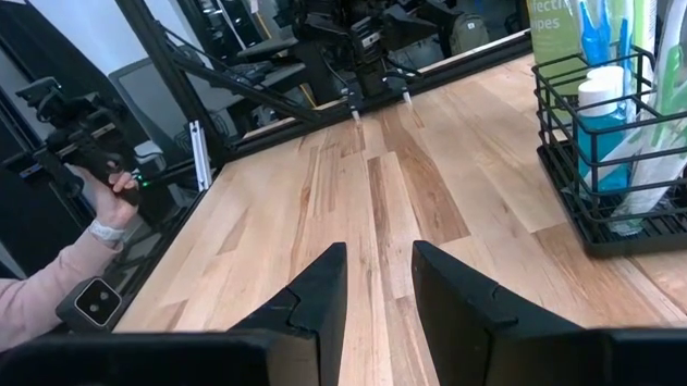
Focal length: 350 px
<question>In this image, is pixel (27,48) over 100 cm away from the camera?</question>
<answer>yep</answer>
